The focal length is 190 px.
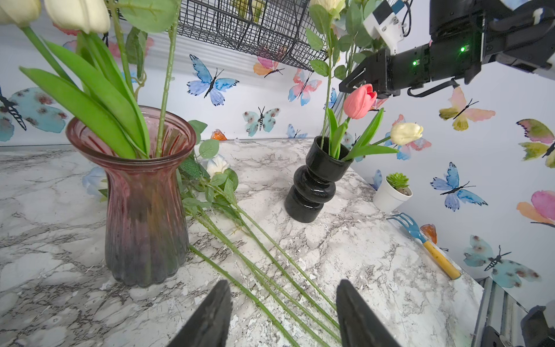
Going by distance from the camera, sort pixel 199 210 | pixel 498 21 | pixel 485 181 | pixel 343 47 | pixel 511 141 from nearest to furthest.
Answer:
pixel 498 21 < pixel 199 210 < pixel 343 47 < pixel 511 141 < pixel 485 181

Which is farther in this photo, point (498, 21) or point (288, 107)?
point (288, 107)

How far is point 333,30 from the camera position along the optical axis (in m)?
0.42

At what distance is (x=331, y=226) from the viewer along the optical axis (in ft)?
1.65

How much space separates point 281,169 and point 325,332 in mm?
403

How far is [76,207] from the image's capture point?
0.33m

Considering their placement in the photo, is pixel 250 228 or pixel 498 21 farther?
pixel 250 228

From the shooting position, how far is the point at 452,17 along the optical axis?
10.28 inches

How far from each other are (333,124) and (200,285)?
0.34 meters

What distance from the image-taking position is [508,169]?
1.707 ft

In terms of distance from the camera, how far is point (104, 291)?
0.26 m

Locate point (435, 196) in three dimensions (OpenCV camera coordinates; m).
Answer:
(0.538, 0.073, 0.654)

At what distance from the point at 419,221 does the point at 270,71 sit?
2.330 feet

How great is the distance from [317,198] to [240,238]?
0.592ft

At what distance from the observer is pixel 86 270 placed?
272 mm

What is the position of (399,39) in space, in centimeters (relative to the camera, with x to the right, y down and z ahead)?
(20.7, -21.3, 33.2)

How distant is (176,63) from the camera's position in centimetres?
46.4

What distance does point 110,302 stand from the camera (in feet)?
0.84

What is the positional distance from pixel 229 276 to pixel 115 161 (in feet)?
0.79

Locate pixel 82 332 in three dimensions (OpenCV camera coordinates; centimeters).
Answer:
(-23.0, 17.5, 22.9)

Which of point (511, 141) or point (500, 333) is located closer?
point (500, 333)

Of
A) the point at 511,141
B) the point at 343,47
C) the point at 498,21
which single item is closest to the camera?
the point at 498,21

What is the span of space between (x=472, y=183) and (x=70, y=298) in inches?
36.27
